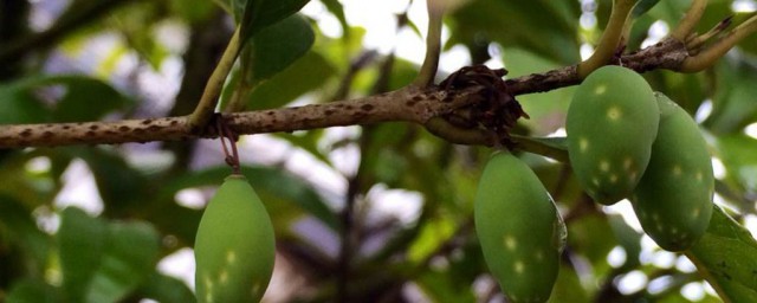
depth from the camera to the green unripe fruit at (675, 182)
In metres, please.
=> 0.27 metres.
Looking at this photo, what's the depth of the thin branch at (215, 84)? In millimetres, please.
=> 290 millimetres.
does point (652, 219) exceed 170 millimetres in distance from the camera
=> Yep.
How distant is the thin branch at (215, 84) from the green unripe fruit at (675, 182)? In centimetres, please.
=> 9 centimetres.
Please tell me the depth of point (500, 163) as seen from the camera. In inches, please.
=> 11 inches.
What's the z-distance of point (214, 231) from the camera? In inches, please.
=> 11 inches.
